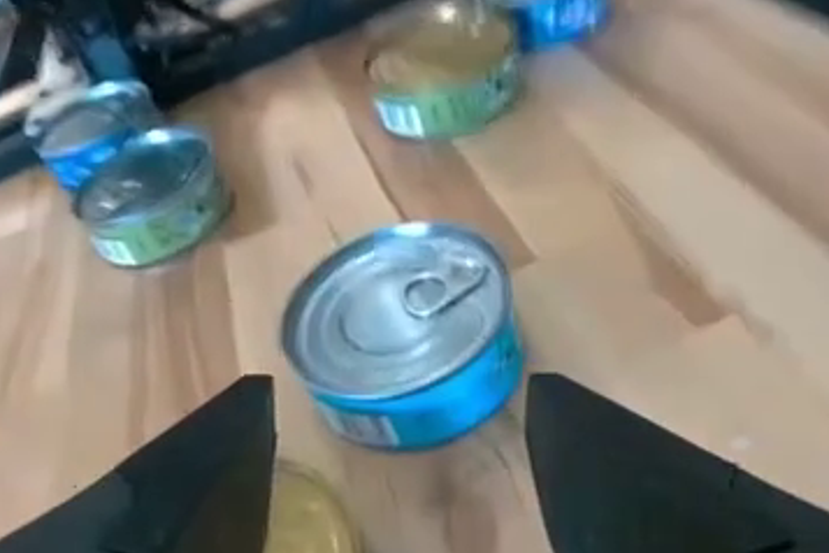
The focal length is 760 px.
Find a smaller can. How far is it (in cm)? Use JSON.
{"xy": [154, 200], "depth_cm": 39.0}
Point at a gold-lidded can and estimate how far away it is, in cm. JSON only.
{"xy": [442, 63], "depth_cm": 39.6}
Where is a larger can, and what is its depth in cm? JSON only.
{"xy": [400, 345], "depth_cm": 25.7}
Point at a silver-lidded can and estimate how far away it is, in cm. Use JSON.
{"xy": [82, 124], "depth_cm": 49.9}
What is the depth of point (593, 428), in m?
0.086
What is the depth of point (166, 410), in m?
0.319
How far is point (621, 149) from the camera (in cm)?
34.3
